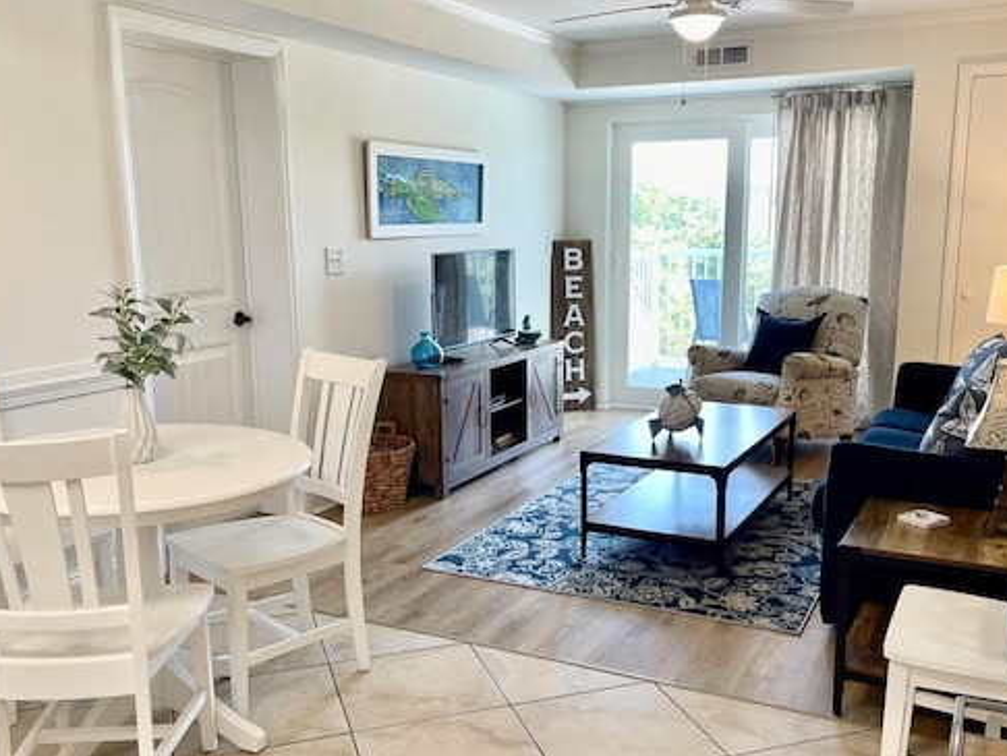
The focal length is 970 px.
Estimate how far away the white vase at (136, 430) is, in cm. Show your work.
Edge pixels: (123, 389), (150, 462)
True span ~ 21.9 cm
Span in pixels = sqrt((150 - 123)**2 + (462 - 389)**2) = 78 px
Distance = focal length * true span / span in pixels = 970 * 21.9 / 78 = 272.3 cm
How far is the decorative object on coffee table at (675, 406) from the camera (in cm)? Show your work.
Edge pixels: (675, 382), (675, 433)
True span ~ 22.4 cm
Span in pixels = 433 - 382 = 51 px
Distance = focal length * true span / span in pixels = 970 * 22.4 / 51 = 426.0 cm
